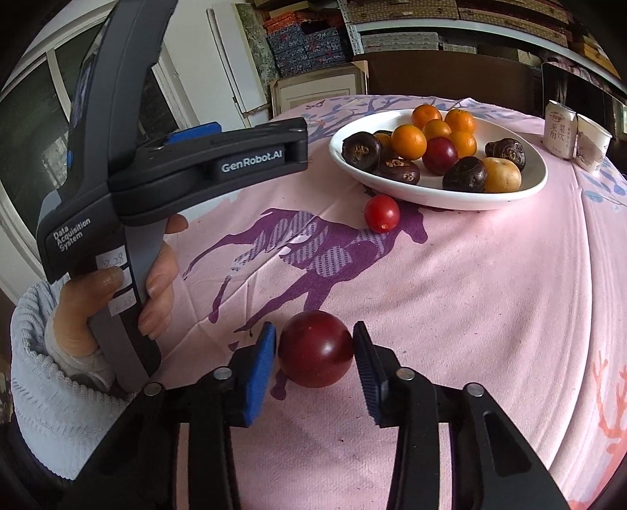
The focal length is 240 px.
How far back from the lens is point [300, 356]?
(A) 0.302 m
(B) 0.106 m
(C) 0.179 m
(D) 0.510 m
Answer: B
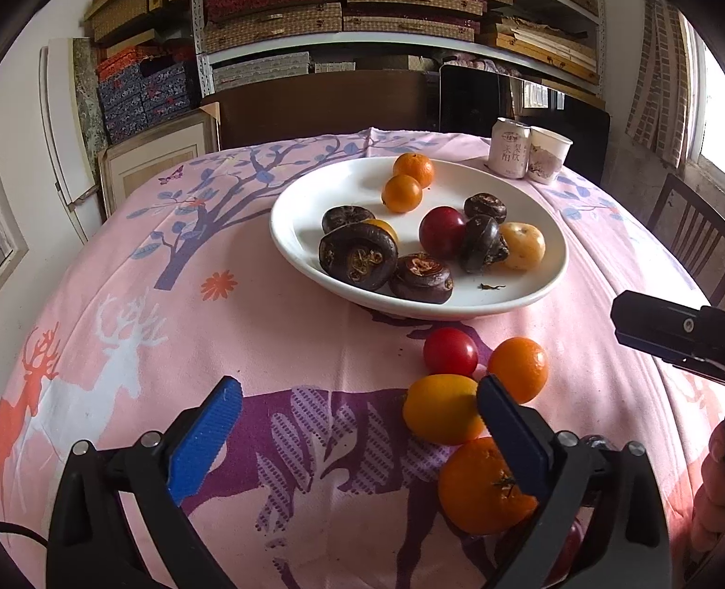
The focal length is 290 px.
How far back from the lens is point [334, 399]?
(A) 0.226 m
(B) 0.095 m
(C) 0.146 m
(D) 0.062 m
Answer: C
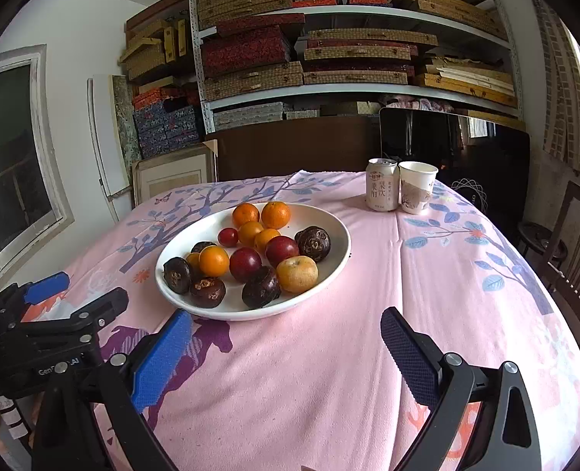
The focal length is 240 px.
How far back from the lens is point [203, 119]?
(A) 3.507 m
(B) 2.022 m
(C) 1.166 m
Answer: C
